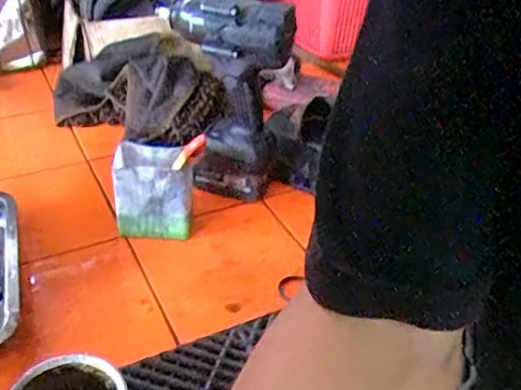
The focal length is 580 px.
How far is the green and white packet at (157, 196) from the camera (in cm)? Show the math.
Edges: (152, 145), (152, 238)
Actual size ≈ 11.9 cm
Size in the image = 238 − 145 = 93 px
Depth = focal length × actual size / size in the image = 580 × 11.9 / 93 = 74.2 cm
